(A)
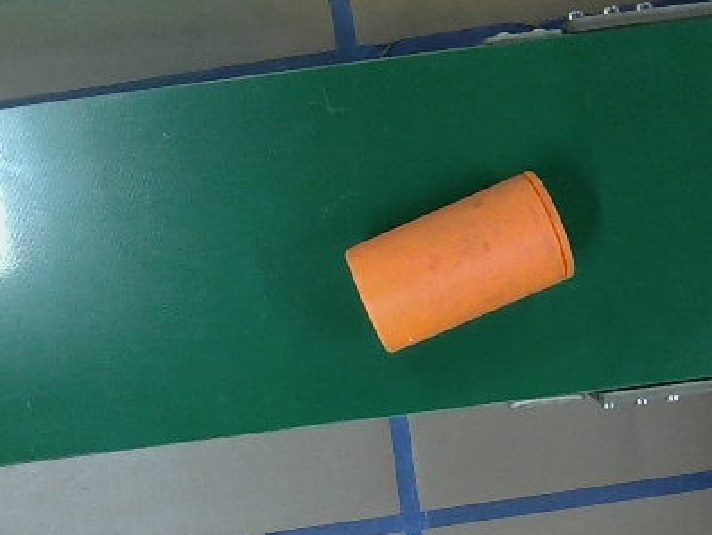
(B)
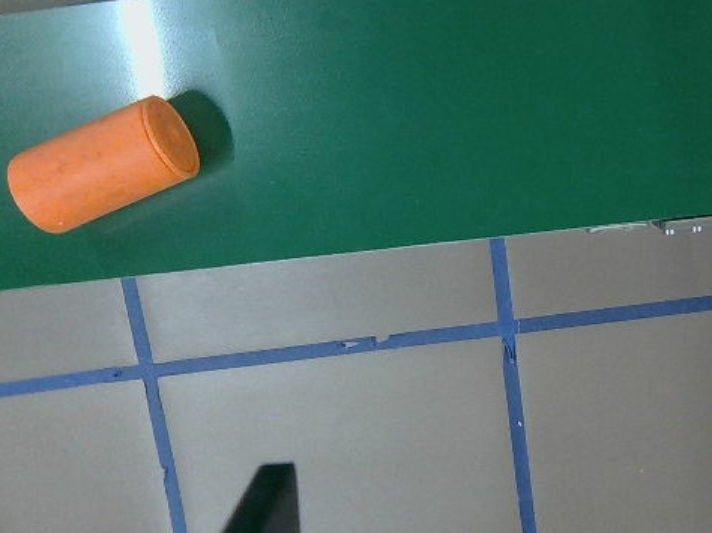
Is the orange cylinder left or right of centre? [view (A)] Right.
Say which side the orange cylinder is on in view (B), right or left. Left.
